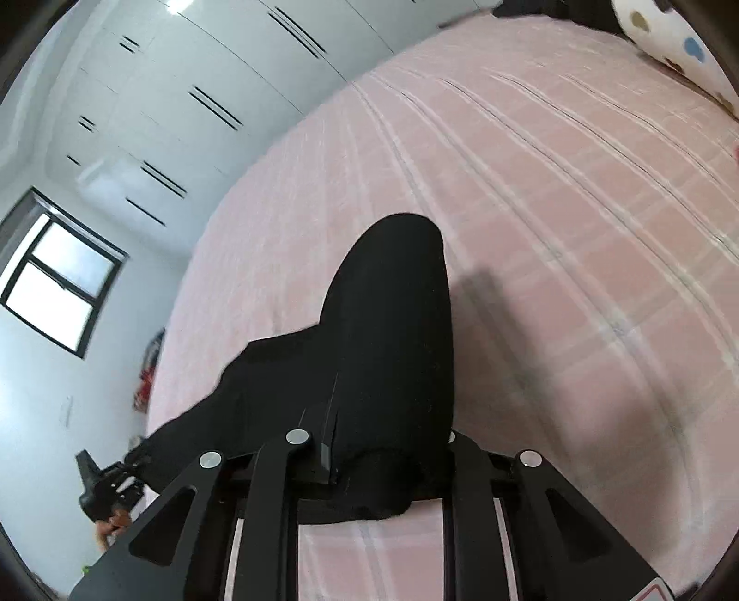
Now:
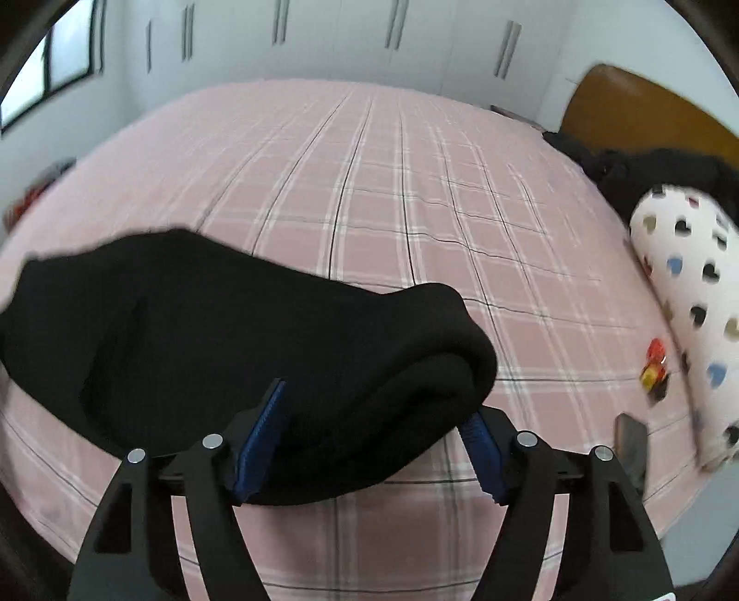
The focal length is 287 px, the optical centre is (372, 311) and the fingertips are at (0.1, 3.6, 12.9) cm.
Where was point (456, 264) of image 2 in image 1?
[503, 234]
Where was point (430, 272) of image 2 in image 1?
[480, 265]
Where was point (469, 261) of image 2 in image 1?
[514, 218]
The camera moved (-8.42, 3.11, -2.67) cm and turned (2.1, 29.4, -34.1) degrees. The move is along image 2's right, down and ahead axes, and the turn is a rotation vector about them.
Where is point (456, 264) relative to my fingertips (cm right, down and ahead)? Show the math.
Match in image 1: (503, 234)
Lens distortion: too large to triangulate
Estimated depth: about 32.8 cm
Right of the camera: about 9.9 cm
Down from the camera: about -5.6 cm
From the fingertips = (right, down, depth) - fingertips = (9.9, -5.6, 32.8) - (0.1, 3.6, 12.9) = (9.8, -9.2, 19.9) cm
Between the fingers? no
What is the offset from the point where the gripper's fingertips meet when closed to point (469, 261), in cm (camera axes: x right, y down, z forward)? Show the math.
Match in image 1: (514, 218)
Lens distortion: too large to triangulate
Estimated depth: about 33.7 cm
Right of the camera: about 12.0 cm
Down from the camera: about -6.2 cm
From the fingertips = (right, down, depth) - fingertips = (12.0, -6.2, 33.7) - (0.1, 3.6, 12.9) = (11.9, -9.8, 20.8) cm
Between the fingers? no
